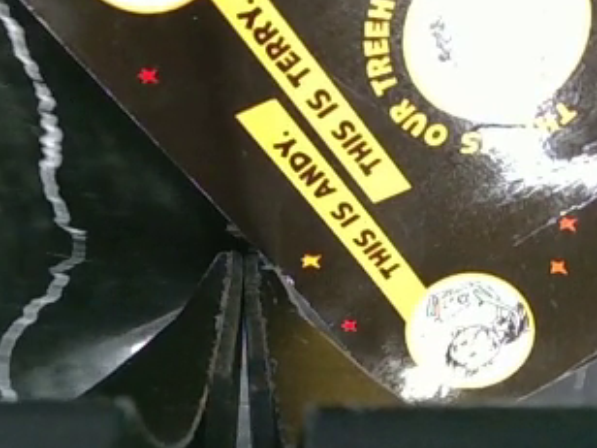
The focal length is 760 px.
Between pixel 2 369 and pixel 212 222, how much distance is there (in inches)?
1.92

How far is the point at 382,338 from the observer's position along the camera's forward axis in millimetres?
144

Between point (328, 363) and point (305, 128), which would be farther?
point (305, 128)

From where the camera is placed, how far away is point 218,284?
0.123 metres

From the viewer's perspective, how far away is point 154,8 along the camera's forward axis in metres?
0.110

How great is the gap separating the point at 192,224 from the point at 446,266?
4.9cm

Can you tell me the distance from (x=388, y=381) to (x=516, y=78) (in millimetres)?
59

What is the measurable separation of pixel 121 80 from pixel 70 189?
0.030m

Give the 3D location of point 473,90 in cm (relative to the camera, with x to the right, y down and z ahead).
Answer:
(2.8, -2.1, 12.1)

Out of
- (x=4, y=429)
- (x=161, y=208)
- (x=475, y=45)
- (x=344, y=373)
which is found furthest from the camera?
(x=161, y=208)

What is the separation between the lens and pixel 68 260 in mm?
141

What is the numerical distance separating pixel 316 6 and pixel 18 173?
61 millimetres

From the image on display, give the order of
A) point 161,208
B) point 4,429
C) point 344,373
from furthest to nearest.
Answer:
point 161,208 → point 344,373 → point 4,429

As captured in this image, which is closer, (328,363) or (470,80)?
(328,363)

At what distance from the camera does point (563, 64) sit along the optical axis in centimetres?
12.1

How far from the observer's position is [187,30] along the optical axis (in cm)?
11.2

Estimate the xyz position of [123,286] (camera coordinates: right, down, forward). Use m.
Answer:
(-0.034, 0.012, 0.146)

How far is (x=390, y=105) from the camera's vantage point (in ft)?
0.398

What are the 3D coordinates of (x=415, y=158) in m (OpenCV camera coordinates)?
(0.019, -0.011, 0.126)

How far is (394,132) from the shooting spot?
124 millimetres

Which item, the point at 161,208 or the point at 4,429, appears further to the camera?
the point at 161,208

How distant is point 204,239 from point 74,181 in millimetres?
28

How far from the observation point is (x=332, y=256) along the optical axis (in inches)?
5.28
